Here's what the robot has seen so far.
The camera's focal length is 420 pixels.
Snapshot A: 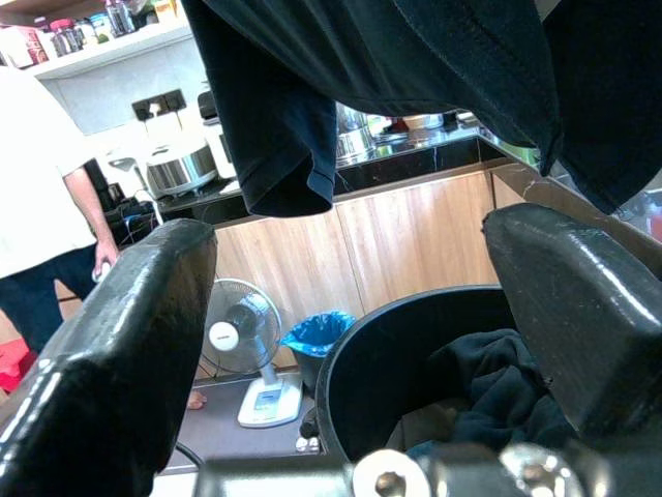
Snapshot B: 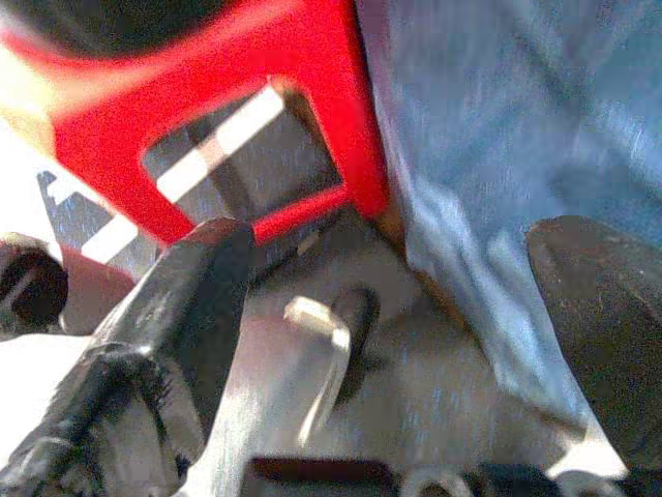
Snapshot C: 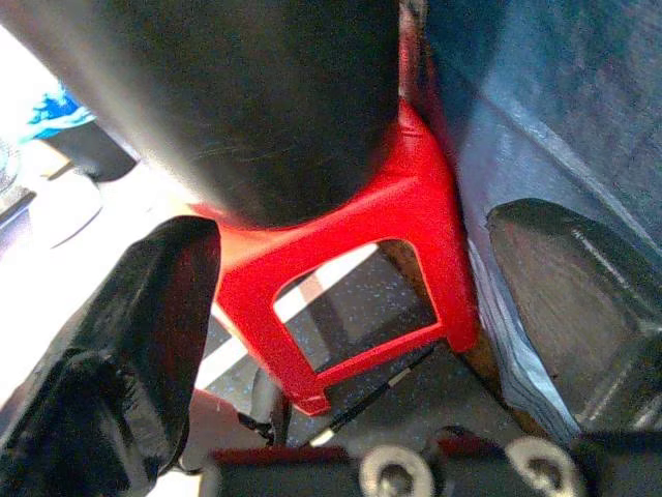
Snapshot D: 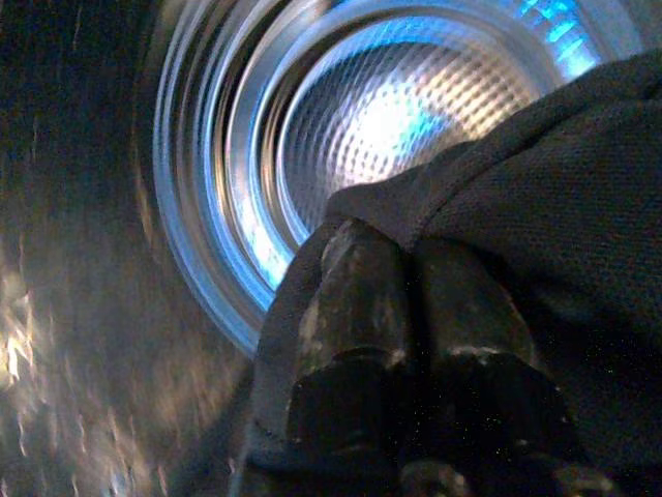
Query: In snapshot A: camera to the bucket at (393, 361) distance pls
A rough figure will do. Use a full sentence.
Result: The camera is separated from the bucket at (393, 361) by 42 centimeters.
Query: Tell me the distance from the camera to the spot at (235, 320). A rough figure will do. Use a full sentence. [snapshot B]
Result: Measured from the camera, the spot at (235, 320) is 8 centimeters away.
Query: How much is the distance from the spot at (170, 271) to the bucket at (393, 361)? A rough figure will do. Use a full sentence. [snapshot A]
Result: In the real scene, the spot at (170, 271) and the bucket at (393, 361) are separated by 38 centimeters, point to point.
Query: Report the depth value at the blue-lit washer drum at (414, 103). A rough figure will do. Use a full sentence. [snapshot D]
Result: Looking through the camera, the blue-lit washer drum at (414, 103) is about 48 centimeters away.
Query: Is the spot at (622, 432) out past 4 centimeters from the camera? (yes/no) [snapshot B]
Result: Yes.
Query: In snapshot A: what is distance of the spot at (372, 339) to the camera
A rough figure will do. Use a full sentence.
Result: The range from the camera to the spot at (372, 339) is 40 centimeters.
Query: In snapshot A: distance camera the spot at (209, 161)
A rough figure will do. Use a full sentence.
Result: The estimated depth of the spot at (209, 161) from the camera is 140 centimeters.
